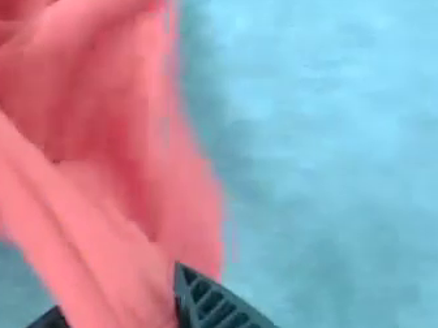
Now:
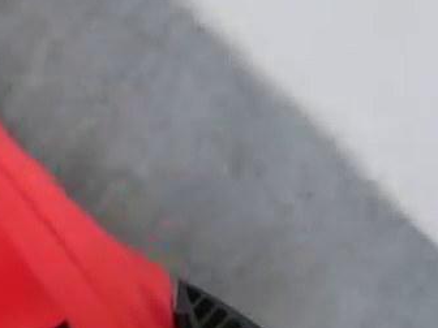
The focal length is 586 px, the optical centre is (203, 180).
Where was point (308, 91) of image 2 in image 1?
out of view
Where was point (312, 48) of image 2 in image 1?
out of view
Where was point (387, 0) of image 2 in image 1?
out of view
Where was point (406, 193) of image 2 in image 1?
out of view
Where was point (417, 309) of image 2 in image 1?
out of view
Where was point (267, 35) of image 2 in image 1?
out of view
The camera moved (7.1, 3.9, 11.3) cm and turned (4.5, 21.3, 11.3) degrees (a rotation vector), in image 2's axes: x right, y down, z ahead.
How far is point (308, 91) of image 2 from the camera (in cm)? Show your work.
Match in image 1: out of view, so can't triangulate
Estimated depth ~ 31.5 cm
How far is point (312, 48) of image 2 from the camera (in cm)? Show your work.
Match in image 1: out of view, so can't triangulate
Estimated depth ~ 29.9 cm
